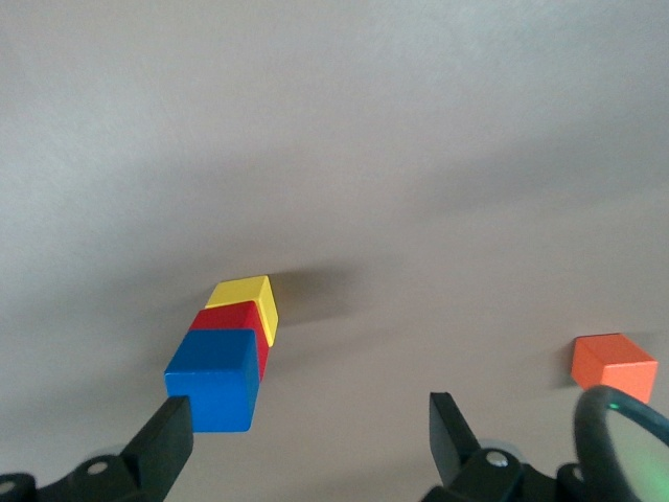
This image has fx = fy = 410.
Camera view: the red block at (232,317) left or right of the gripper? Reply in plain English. Horizontally, the red block at (232,317) is offset from the gripper to the left.
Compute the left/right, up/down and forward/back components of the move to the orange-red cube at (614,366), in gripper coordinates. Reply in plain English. In the end effector's own frame, reaching the orange-red cube at (614,366) takes a move of 27.2 cm right, 7.1 cm down and 20.2 cm forward.
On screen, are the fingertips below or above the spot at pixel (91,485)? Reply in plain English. In the image, the fingertips are above the spot at pixel (91,485).
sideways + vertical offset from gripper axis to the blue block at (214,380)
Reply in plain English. The in-plane displacement from the gripper axis to the blue block at (214,380) amounts to 6.5 cm left and 3.0 cm down.
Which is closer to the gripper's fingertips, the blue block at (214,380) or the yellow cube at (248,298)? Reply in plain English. The jaws are nearer to one of the blue block at (214,380) and the yellow cube at (248,298), namely the blue block.
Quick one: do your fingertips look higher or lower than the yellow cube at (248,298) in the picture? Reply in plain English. The fingertips are lower in the picture.
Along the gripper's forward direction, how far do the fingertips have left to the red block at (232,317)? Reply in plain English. Moving straight along its axis, the tool tip reaches the level of the red block at (232,317) after 15.3 cm.
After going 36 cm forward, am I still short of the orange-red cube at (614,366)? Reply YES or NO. NO.
